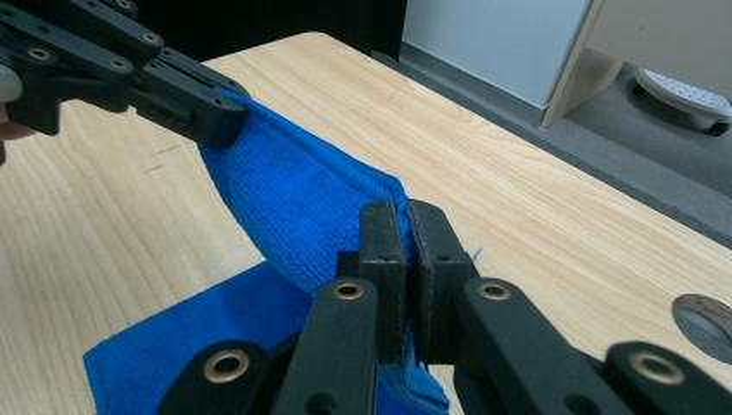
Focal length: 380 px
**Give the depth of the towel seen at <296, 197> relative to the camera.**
12.0 centimeters.

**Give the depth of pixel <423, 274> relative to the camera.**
7.6 centimeters.

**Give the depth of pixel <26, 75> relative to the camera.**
12.1 centimeters.

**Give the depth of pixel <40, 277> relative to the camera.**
25.2 centimeters.

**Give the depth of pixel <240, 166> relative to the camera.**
15.6 centimeters.

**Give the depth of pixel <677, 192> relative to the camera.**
120.2 centimeters.

